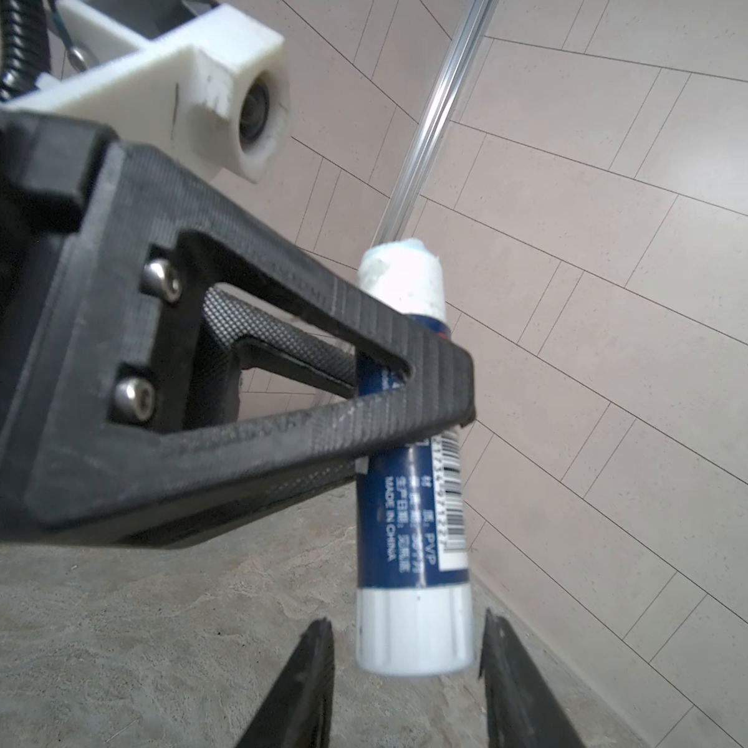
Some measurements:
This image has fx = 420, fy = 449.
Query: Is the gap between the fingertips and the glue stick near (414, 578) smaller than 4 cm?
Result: yes
